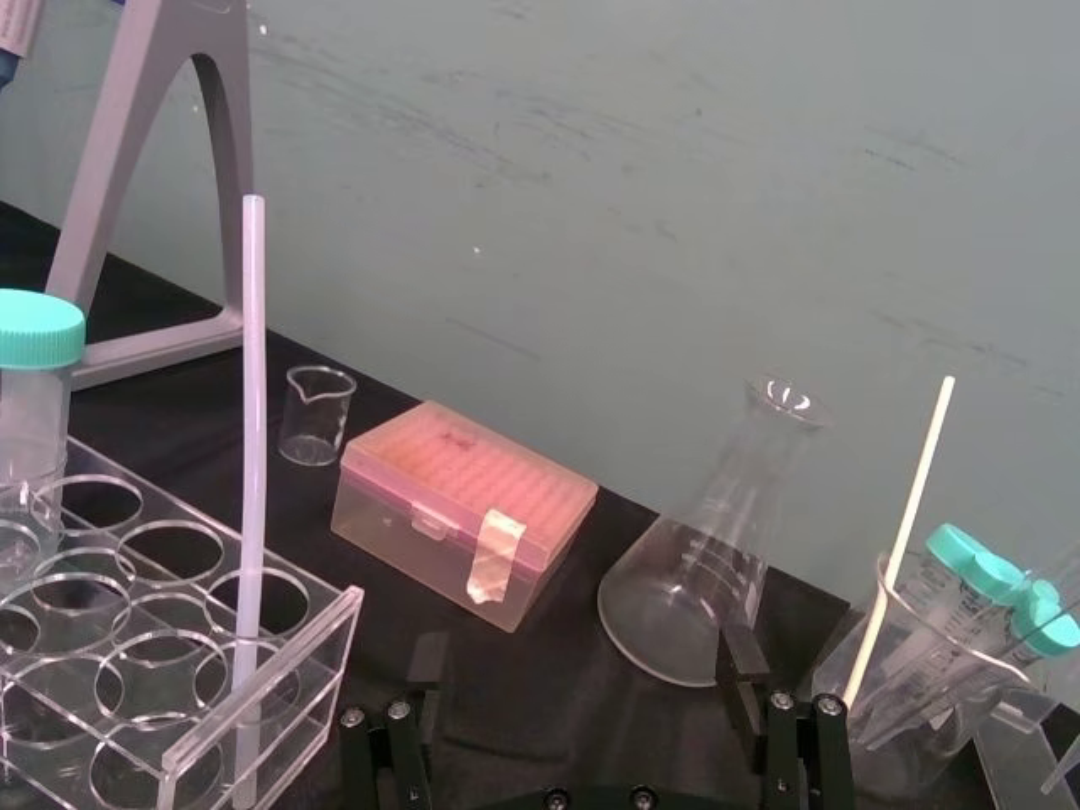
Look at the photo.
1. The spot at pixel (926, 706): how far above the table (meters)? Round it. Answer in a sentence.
Relative to the table, the height of the spot at pixel (926, 706) is 0.06 m.
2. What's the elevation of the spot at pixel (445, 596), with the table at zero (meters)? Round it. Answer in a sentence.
Measured up from the table, the spot at pixel (445, 596) is at 0.00 m.
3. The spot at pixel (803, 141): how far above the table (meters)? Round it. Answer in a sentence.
Relative to the table, the height of the spot at pixel (803, 141) is 0.26 m.
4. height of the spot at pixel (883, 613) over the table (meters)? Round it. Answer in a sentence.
Measured up from the table, the spot at pixel (883, 613) is at 0.08 m.
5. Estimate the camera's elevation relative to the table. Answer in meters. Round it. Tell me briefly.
The camera is 0.24 m above the table.
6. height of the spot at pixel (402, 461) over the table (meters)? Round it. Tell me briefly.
The spot at pixel (402, 461) is 0.05 m above the table.
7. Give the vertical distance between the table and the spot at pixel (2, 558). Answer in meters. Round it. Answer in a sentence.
Measured up from the table, the spot at pixel (2, 558) is at 0.06 m.
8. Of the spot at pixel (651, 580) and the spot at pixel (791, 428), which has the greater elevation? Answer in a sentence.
Of the spot at pixel (651, 580) and the spot at pixel (791, 428), the spot at pixel (791, 428) is higher.
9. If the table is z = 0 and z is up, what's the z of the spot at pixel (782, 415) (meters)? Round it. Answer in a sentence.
Relative to the table, the height of the spot at pixel (782, 415) is 0.15 m.
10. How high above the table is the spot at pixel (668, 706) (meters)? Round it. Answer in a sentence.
Measured up from the table, the spot at pixel (668, 706) is at 0.00 m.
